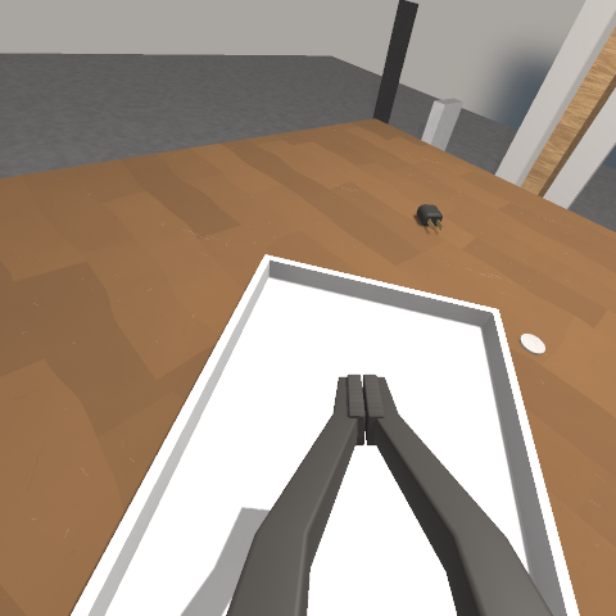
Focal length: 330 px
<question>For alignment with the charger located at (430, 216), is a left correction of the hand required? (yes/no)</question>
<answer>no</answer>
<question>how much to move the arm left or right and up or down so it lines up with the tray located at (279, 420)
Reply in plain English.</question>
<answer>The lateral and vertical move bringing the gripper in line with the tray located at (279, 420) is 50 mm left and 69 mm down.</answer>
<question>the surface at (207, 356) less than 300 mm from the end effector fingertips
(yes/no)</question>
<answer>yes</answer>
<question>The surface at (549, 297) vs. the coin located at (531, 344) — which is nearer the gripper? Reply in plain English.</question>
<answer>Checking the surface at (549, 297) against the coin located at (531, 344), the one nearer my gripper is the coin located at (531, 344).</answer>
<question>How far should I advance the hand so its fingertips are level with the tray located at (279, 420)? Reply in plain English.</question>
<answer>Moving straight along its axis, the tool tip reaches the level of the tray located at (279, 420) after 61 mm.</answer>
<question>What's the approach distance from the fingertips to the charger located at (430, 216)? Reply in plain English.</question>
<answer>The charger located at (430, 216) lies ahead of the gripper tips, along the gripper axis, by 328 mm.</answer>
